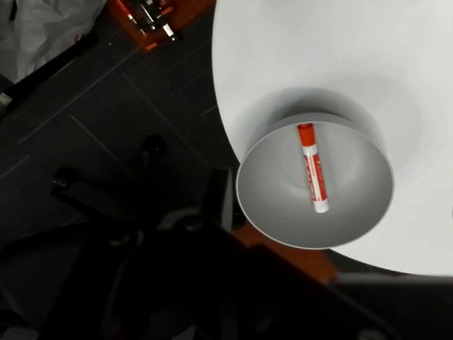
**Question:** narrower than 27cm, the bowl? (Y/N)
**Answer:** Y.

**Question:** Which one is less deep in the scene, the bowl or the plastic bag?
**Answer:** The bowl is closer to the camera.

